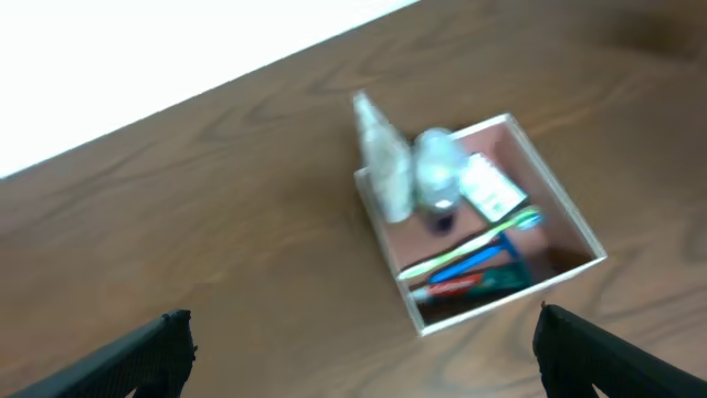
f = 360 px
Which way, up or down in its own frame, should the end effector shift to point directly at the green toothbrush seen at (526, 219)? down
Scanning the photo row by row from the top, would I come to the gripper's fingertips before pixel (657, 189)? no
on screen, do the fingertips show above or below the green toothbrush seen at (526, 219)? below
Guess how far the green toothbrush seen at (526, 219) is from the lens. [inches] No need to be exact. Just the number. 17
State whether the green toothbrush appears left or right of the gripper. right
